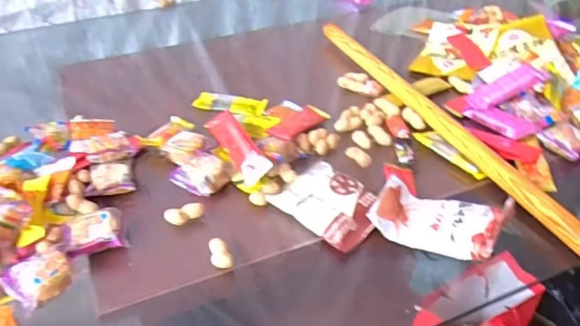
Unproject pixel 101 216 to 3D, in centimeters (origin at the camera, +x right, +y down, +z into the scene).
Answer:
(-18.9, 5.3, 49.8)

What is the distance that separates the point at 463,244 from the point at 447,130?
194 millimetres

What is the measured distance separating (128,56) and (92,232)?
60.9 cm

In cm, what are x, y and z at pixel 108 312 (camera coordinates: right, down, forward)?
(-16.2, 13.3, 44.3)

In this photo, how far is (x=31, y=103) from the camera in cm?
98.7

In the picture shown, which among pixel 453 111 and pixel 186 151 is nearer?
pixel 186 151

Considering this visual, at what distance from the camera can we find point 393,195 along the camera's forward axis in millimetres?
514

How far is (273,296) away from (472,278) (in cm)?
31.4

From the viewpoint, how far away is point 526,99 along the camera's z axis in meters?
0.636

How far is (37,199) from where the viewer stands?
51.3 centimetres

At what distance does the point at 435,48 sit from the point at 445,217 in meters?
0.407

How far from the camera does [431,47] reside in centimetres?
80.6

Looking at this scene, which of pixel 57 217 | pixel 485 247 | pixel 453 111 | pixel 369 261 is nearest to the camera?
pixel 485 247

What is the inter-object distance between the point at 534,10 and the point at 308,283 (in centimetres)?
85.5

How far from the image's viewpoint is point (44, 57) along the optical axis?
0.939 metres

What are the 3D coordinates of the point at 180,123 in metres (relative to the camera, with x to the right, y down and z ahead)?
(-0.141, -0.051, 0.638)

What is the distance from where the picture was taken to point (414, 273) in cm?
87.9

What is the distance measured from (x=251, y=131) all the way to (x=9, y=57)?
575 mm

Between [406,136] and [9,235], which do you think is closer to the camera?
[9,235]

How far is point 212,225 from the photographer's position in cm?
53.6

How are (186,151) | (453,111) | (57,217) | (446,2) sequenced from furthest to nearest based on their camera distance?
(446,2) > (453,111) > (186,151) > (57,217)

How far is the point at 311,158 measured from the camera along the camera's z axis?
601 mm
